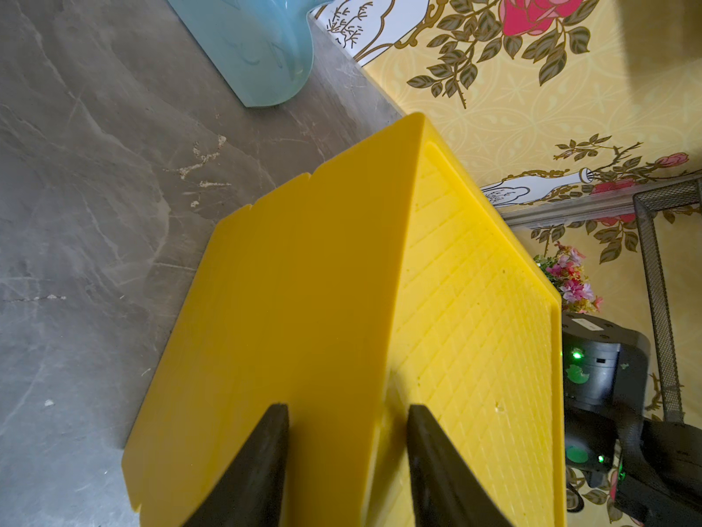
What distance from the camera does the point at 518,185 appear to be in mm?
675

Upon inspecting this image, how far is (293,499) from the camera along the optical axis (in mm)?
87

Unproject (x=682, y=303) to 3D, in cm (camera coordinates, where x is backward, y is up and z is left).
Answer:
(-57.7, -7.0, -62.4)

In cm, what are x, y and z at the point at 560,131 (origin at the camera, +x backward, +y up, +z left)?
(-51.9, 21.5, -36.4)

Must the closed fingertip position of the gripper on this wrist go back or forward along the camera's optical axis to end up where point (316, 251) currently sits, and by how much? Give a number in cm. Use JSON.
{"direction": "forward", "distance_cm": 3.0}

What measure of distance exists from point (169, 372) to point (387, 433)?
0.619 feet

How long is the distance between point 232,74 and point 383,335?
311 mm

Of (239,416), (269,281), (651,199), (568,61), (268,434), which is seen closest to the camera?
(268,434)

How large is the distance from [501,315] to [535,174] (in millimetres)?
602

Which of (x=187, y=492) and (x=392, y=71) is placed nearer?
(x=187, y=492)

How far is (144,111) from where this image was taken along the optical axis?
23.5 cm

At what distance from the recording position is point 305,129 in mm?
351

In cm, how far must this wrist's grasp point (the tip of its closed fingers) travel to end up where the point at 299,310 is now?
4.2

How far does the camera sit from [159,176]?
240mm

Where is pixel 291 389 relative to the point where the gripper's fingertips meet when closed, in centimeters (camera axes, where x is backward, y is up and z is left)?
(-0.7, 0.7, 1.8)

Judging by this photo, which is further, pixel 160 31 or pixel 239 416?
pixel 160 31

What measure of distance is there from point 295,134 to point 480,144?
1.310 ft

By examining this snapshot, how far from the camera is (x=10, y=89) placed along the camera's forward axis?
18.3cm

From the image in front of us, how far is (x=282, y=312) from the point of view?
0.418ft

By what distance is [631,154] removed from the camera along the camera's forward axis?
541mm

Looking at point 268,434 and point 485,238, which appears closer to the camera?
point 268,434

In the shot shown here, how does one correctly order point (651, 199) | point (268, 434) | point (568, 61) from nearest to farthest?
point (268, 434) → point (568, 61) → point (651, 199)

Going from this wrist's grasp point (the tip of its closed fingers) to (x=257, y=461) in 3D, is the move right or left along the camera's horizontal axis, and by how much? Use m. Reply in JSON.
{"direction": "left", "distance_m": 0.019}

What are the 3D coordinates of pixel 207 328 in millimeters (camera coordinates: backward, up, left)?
(-184, -38, 91)

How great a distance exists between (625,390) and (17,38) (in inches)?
19.56

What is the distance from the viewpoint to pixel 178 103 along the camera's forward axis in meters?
0.254

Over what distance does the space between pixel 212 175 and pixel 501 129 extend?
501 millimetres
